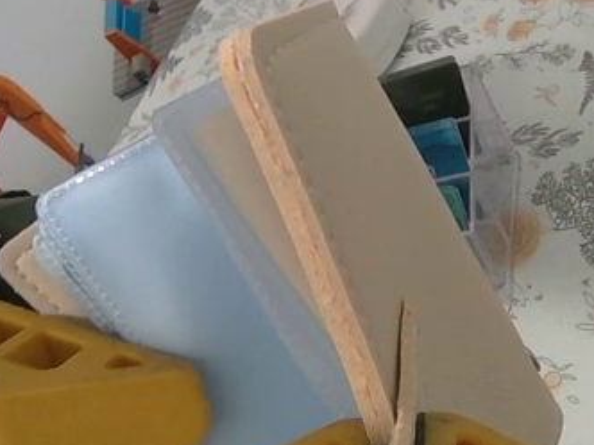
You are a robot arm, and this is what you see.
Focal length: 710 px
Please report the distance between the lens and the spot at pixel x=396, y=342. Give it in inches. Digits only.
3.6
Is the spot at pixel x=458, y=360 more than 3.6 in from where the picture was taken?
yes
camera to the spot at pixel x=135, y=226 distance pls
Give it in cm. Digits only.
13.6
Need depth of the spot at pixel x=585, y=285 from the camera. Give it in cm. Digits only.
34.5
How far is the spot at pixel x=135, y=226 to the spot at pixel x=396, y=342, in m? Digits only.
0.063
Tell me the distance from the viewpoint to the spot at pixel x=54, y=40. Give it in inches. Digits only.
31.5
